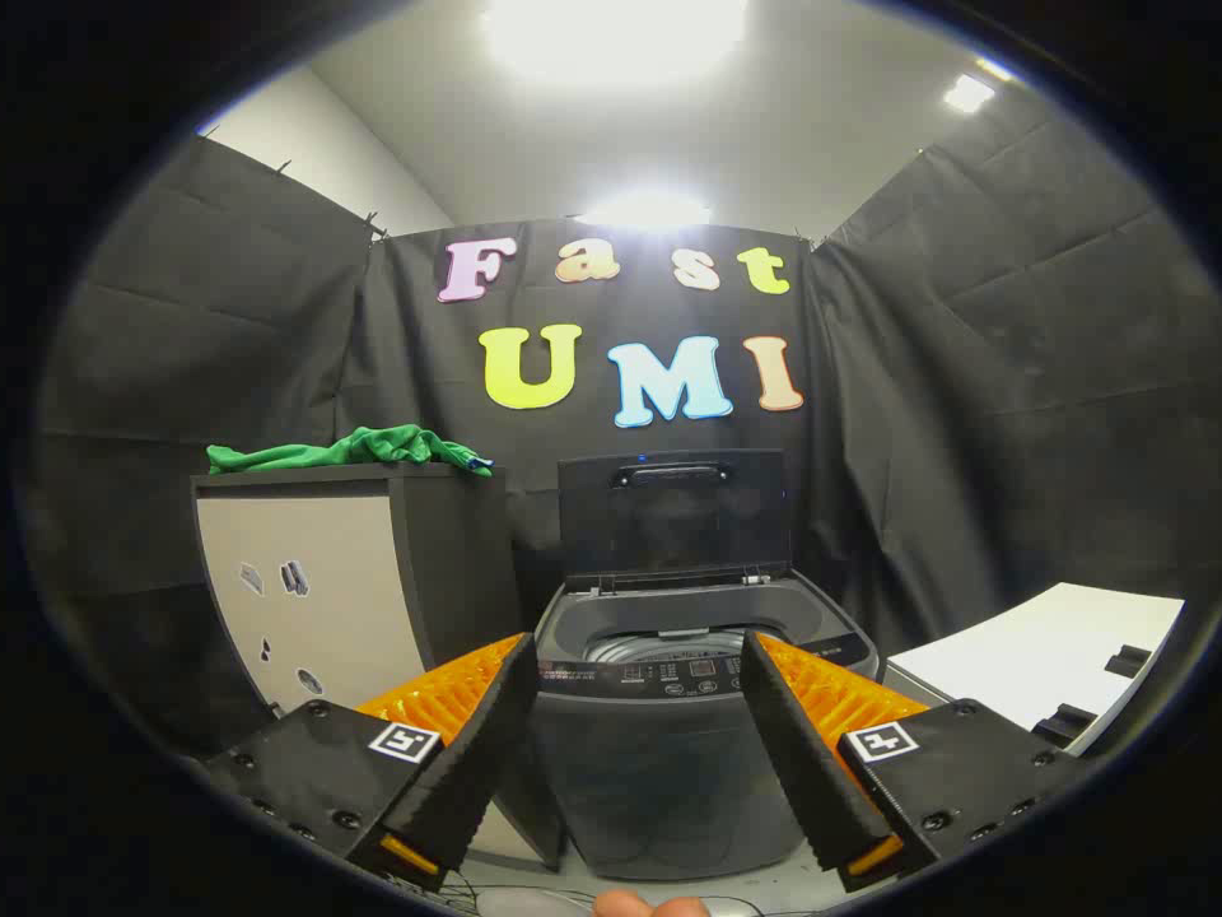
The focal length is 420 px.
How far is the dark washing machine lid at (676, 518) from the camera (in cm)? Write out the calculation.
Actual size ≈ 36.0 cm
Endpoints: (560, 525), (789, 513)
Size in the image = √((789 − 560)² + (525 − 513)²) = 229 px
Depth = focal length × actual size ÷ size in the image = 420 × 36.0 ÷ 229 = 66.0 cm
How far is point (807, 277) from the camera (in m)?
1.387
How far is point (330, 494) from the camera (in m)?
0.314
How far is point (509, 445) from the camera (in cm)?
116.8
